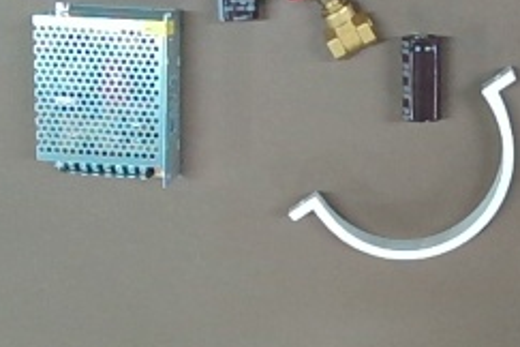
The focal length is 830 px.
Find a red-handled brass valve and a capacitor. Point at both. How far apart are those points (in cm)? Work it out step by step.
Red-handled brass valve: at (349, 33), depth ≈ 59.8 cm
Capacitor: at (422, 50), depth ≈ 59.2 cm
Gap across the image ≈ 5.3 cm
Depth gap = 59.8 - 59.2 = 0.6 cm
Total distance = √(gap across the image² + depth gap²) = √(5.3² + 0.6²) = 5.3 cm
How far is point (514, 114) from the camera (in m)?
0.623
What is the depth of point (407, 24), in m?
0.617
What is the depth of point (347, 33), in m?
0.598
